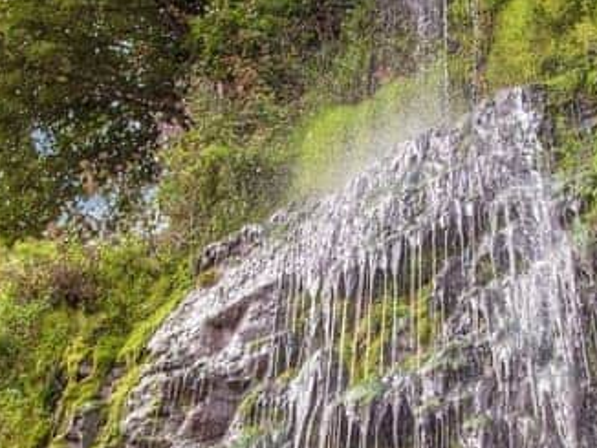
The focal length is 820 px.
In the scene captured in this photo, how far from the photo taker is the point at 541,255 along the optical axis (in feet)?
18.9

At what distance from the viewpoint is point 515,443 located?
492 centimetres

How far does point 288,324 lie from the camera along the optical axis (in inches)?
262

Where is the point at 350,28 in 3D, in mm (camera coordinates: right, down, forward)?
(722, -2699, 11140)

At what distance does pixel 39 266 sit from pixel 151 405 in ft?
9.74

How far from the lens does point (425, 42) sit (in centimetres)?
1041

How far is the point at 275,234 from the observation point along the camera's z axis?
777 cm

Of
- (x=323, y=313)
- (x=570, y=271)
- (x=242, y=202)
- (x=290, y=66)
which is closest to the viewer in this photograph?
(x=570, y=271)

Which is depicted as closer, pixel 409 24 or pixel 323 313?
pixel 323 313

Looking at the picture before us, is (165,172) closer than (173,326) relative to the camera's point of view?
No

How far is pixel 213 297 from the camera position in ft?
24.2

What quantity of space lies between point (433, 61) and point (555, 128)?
3455 millimetres

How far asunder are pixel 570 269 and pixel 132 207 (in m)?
7.67

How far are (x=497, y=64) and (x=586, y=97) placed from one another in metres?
2.07

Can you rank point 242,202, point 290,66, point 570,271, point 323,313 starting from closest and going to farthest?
point 570,271, point 323,313, point 242,202, point 290,66

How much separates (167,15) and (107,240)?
630cm

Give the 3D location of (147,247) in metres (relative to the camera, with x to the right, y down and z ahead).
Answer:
(-1.69, 0.26, 9.28)

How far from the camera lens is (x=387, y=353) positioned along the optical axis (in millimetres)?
5915

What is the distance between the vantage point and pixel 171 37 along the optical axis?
14.8 meters

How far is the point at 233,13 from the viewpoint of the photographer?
39.0ft

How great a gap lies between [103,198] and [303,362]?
8638 millimetres

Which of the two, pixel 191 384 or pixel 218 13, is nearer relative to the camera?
pixel 191 384

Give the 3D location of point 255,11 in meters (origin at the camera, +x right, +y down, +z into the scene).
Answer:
(-0.62, -3.08, 11.80)
